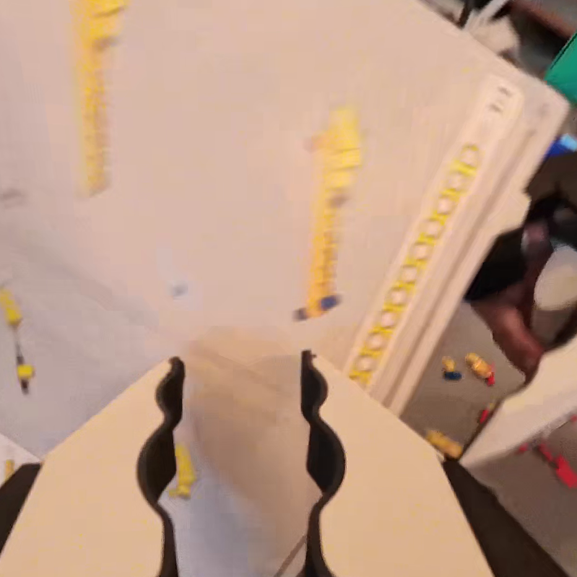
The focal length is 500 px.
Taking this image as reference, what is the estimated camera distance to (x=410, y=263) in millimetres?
163

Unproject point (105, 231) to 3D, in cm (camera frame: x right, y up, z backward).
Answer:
(-6.1, 1.7, -16.8)

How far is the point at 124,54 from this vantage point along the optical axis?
0.531 feet

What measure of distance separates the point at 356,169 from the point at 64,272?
102 millimetres

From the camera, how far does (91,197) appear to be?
6.57 inches

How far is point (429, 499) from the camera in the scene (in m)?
0.081

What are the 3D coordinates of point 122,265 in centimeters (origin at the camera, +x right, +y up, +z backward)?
(-5.6, 0.6, -16.8)

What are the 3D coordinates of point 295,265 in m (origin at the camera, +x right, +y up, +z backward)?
(0.001, 0.005, -0.163)

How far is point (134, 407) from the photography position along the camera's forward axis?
0.103 meters

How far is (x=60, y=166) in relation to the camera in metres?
0.167

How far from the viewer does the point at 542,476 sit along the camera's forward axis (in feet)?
1.193

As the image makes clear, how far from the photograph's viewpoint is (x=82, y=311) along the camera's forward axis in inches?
6.85

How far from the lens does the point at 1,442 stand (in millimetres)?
204
